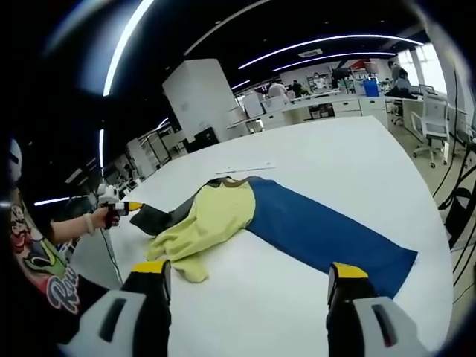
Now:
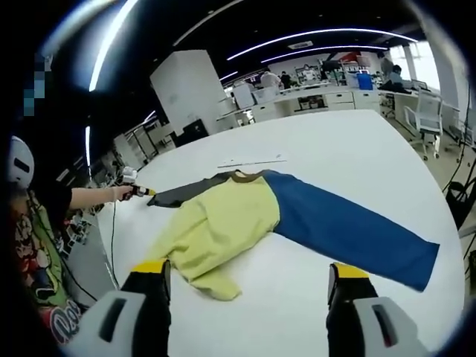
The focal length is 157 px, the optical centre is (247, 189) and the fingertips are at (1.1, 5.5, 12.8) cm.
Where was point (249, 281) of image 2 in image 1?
[219, 269]
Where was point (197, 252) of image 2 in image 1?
[182, 241]
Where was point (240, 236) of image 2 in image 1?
[216, 231]
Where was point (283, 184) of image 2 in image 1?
[264, 188]
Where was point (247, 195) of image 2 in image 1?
[230, 197]
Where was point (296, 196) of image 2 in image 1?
[273, 199]
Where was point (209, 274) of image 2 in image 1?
[186, 258]
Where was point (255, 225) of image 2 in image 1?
[230, 222]
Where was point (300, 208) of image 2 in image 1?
[272, 210]
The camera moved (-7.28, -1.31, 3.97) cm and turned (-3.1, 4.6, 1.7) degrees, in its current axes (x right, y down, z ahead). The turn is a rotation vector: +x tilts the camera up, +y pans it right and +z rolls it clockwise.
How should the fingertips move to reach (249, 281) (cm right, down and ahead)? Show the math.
Same point in image 1: (219, 269)
Lens distortion: too large to triangulate
Depth ≈ 21.2 cm
Right of the camera ≈ 0.4 cm
Down from the camera ≈ 14.1 cm
From the fingertips = (right, down, depth) - fingertips = (0.4, 14.1, 21.2) - (1.1, 5.5, 12.8) = (-0.7, 8.6, 8.4) cm
Between the fingers? no
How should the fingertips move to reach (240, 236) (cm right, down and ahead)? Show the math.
Same point in image 1: (216, 231)
Lens distortion: small
Without the rotation = (216, 231) rotated by (3.1, -4.6, -1.7) degrees = (204, 224)
Parallax in x = 204 - 240 = -36 px
Pixels from centre = 204 - 247 = -43 px
Depth = (focal length * move right - pixels from centre * move ahead) / parallax = (157 * (-7.28) - (-43) * 3.97) / (-36) = (-1142.96 - (-170.71)) / (-36) = -972.25 / (-36) = 27.0 cm
Right of the camera ≈ -1.2 cm
Down from the camera ≈ 8.3 cm
From the fingertips = (right, down, depth) - fingertips = (-1.2, 8.3, 27.0) - (1.1, 5.5, 12.8) = (-2.3, 2.8, 14.2) cm
Between the fingers? no
